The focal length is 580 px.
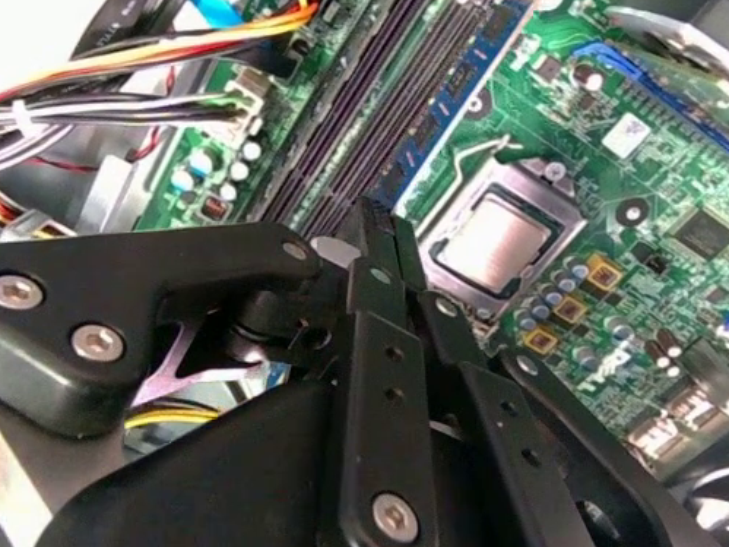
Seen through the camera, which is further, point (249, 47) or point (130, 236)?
point (249, 47)

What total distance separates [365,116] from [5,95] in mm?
108

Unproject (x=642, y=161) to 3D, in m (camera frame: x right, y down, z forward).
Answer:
(0.098, -0.040, 0.210)

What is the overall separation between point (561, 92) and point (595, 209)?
0.047 meters

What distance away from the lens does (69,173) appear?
220 mm

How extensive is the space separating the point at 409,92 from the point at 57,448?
0.157 m

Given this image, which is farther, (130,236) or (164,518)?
(130,236)

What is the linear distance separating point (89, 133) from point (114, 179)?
0.82 inches

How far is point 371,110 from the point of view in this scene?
0.642 ft

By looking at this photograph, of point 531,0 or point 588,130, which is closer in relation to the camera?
point 531,0

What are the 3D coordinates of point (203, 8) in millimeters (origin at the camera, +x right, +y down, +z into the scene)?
(-41, -67, 144)

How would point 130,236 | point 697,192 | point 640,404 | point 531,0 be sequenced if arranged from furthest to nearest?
point 640,404 → point 697,192 → point 531,0 → point 130,236

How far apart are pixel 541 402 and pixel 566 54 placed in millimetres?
126

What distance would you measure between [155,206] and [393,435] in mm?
167

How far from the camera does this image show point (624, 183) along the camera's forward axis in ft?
0.703

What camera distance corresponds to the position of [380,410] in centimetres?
8.1

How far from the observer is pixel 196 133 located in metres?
0.200

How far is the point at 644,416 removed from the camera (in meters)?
0.269

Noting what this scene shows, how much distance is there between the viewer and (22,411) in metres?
0.069

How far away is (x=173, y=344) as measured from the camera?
3.86 inches

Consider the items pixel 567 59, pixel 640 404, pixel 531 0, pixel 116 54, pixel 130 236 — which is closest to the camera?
pixel 130 236

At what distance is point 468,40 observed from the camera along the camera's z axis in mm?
185

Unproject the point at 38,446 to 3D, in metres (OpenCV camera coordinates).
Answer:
(-0.040, 0.021, 0.068)
